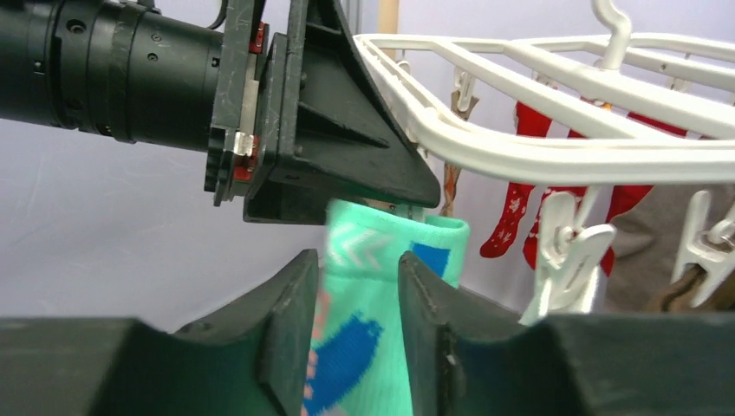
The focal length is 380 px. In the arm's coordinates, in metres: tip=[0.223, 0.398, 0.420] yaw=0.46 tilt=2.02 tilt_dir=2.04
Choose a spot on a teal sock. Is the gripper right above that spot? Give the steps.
Teal sock: pixel (358, 372)
Spot straight below the gripper: (353, 331)
Gap right in the picture ≈ 0.003 m
Gap up in the picture ≈ -0.005 m
Picture right, in the arm's axes = (cos(yaw), sin(yaw)) = (cos(0.46), sin(0.46)) = (0.896, 0.444)
Picture up, in the arm's axes = (-sin(yaw), cos(yaw)) = (-0.444, 0.896)
Move = gap right · picture right + gap up · picture up = 0.003 · (0.896, 0.444) + (-0.005) · (-0.444, 0.896) = (0.005, -0.003) m
New position = tip + move = (0.223, 0.398) + (0.005, -0.003) = (0.228, 0.395) m
Length of the move = √(0.005² + (-0.003)²) = 0.006 m
Lined up (within 0.02 m)? 0.006 < 0.02, so yes
